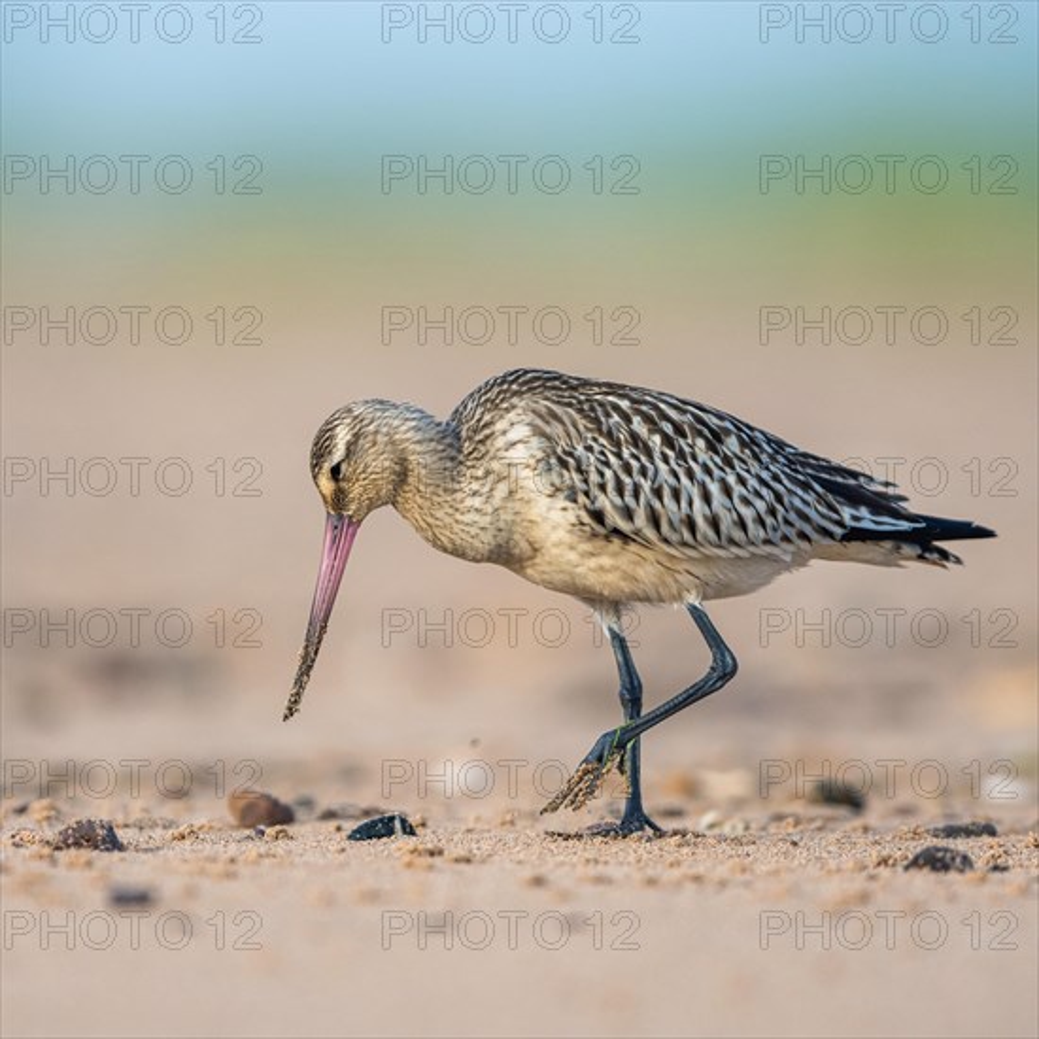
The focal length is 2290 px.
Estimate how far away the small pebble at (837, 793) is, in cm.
1167.2
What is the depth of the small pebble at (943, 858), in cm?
846.1
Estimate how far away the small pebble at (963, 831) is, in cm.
1029.7
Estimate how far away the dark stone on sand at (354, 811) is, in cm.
1105.5
